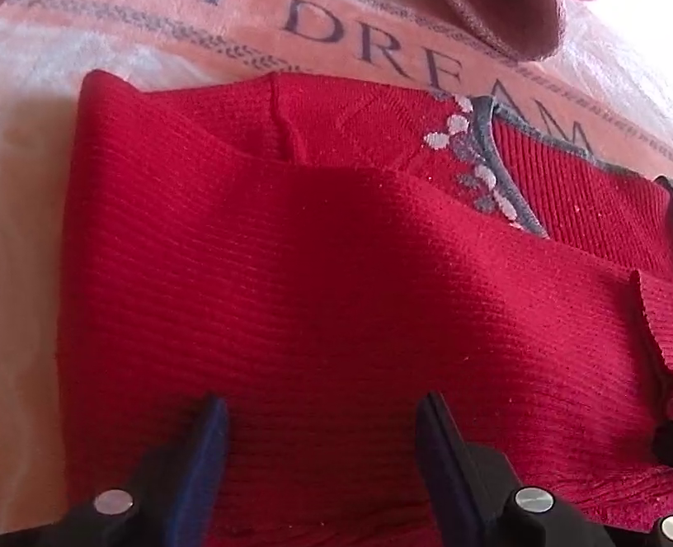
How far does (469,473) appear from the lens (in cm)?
8.7

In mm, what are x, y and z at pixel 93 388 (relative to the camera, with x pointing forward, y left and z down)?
(105, 55, 26)

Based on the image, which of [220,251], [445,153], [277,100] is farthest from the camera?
[445,153]

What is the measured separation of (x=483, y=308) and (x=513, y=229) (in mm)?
60

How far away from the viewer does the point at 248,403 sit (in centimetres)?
11.6

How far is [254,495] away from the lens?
108 millimetres

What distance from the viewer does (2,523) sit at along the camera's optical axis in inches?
3.51

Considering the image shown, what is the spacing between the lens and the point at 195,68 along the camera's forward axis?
0.642 ft

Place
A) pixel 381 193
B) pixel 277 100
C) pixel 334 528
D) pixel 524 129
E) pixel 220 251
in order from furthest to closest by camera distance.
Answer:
pixel 524 129 → pixel 277 100 → pixel 381 193 → pixel 220 251 → pixel 334 528

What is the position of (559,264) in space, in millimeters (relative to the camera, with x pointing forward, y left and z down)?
(188, -89, -4)

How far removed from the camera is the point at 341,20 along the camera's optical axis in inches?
10.29

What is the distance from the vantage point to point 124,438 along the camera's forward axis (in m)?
0.10

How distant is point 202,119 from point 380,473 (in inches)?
5.30

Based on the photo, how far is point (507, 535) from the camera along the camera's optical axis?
0.07 m

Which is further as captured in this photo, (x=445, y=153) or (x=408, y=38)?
(x=408, y=38)

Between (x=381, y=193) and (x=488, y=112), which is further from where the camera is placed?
(x=488, y=112)

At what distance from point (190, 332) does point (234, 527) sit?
47mm

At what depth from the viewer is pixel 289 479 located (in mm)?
112

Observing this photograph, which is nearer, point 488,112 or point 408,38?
point 488,112

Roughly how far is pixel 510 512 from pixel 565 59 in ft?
1.29

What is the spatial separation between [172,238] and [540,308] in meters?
0.12

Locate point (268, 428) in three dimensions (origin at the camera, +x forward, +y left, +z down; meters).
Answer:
(0.115, 0.016, 0.037)

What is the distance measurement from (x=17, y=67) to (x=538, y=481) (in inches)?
9.38
